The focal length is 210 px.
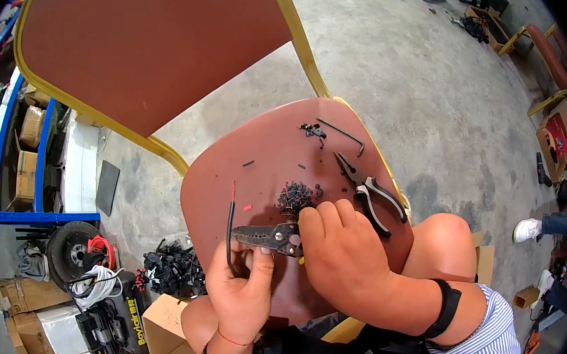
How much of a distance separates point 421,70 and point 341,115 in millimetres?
769

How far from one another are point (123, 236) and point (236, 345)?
4.027ft

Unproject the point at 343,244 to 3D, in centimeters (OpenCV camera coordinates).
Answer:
(5.9, 6.6, 19.6)

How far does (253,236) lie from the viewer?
21.6 cm

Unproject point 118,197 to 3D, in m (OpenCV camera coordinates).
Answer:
(-1.022, 0.109, 1.032)

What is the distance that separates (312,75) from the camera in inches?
15.94

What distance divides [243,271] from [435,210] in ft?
2.573

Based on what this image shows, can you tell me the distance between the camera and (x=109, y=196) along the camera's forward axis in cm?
103.7

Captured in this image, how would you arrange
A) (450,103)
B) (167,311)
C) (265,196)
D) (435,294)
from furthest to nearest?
(450,103), (167,311), (265,196), (435,294)

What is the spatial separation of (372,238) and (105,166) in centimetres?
158.3

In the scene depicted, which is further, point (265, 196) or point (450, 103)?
point (450, 103)

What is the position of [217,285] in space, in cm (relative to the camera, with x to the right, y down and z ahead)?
(-6.8, 11.2, 19.3)

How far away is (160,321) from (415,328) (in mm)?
803

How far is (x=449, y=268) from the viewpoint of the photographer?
0.692 feet

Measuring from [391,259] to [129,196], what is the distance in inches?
50.57

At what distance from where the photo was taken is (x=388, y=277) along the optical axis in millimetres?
187

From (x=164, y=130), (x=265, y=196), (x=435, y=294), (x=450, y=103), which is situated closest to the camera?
(x=435, y=294)

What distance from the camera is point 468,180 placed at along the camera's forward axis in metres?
0.656

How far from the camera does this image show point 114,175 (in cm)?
104.2

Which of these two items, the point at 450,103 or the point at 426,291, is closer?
the point at 426,291

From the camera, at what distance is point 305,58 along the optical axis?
36.9cm

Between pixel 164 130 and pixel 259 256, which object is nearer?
pixel 259 256

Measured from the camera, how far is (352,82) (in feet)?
2.657
